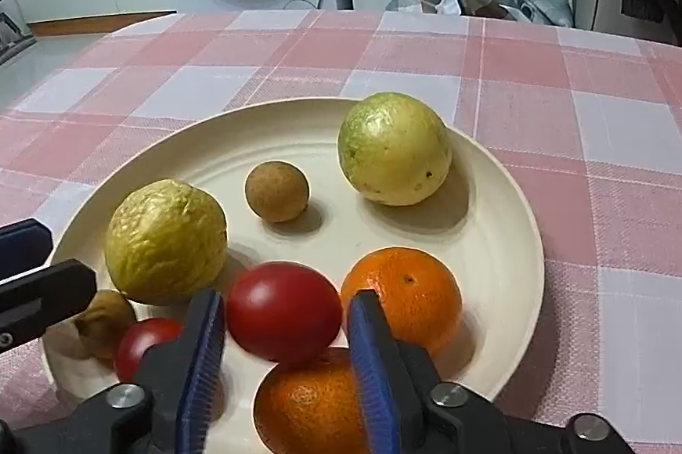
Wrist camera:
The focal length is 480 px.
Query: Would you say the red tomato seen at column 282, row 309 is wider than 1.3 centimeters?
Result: yes
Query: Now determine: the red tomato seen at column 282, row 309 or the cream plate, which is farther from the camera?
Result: cream plate
